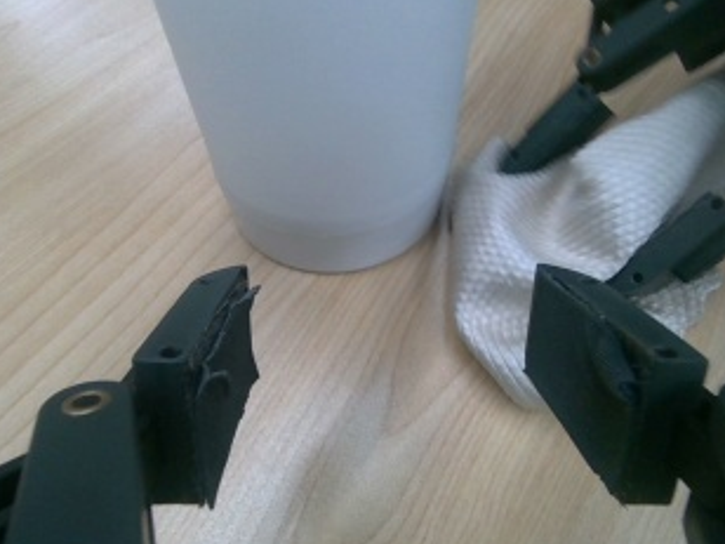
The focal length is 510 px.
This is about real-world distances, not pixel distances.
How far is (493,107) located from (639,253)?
101mm

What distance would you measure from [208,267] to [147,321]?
2.8cm

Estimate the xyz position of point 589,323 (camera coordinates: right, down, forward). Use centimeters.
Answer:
(3.6, 0.8, 8.2)

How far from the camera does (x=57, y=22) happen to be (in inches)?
10.41

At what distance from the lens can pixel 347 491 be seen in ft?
0.472

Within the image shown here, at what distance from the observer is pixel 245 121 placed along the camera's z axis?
126 mm

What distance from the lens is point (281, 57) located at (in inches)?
4.28

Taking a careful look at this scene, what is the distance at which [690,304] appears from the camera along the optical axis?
0.161 meters

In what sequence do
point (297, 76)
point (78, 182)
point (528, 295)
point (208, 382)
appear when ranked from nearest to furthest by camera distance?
point (208, 382), point (297, 76), point (528, 295), point (78, 182)

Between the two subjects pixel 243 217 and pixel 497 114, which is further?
pixel 497 114

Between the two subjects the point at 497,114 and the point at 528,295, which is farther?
the point at 497,114

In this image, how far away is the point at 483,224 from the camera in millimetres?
162

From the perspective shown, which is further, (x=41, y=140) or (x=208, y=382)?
(x=41, y=140)

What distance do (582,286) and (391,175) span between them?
0.231ft

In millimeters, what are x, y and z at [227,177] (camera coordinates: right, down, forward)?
(-42, -29, 156)

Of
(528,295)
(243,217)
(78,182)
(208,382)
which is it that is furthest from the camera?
(78,182)

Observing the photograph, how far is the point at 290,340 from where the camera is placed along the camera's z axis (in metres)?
0.168

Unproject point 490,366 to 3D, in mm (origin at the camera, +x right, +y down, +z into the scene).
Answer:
(38, 28, 153)

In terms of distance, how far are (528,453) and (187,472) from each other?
10.9 centimetres

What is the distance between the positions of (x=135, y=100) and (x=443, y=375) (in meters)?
0.185

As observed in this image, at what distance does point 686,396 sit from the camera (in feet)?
0.230

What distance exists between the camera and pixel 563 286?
9.1cm

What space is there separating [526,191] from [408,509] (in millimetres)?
103
